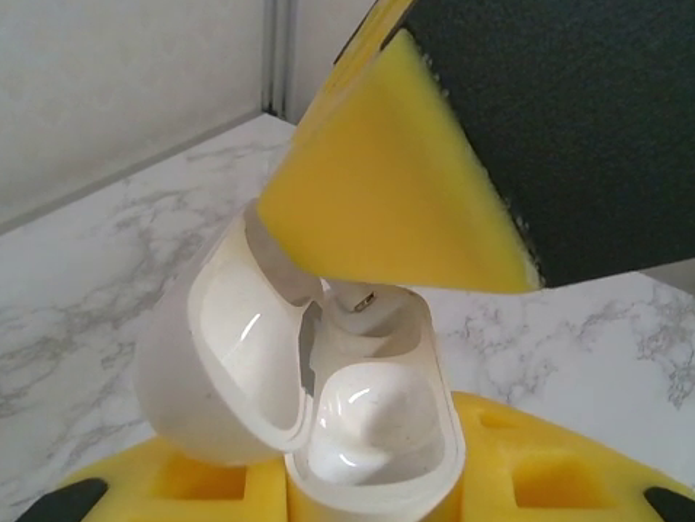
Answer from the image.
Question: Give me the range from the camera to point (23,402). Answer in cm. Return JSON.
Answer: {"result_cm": 41.6}

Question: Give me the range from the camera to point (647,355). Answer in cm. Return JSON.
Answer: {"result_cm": 53.0}

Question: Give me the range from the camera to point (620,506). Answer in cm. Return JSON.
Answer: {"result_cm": 6.0}

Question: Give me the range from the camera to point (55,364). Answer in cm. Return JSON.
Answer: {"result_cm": 44.4}

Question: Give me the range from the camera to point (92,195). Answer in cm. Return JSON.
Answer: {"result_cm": 62.4}

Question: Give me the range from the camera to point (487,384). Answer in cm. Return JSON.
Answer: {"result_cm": 47.9}

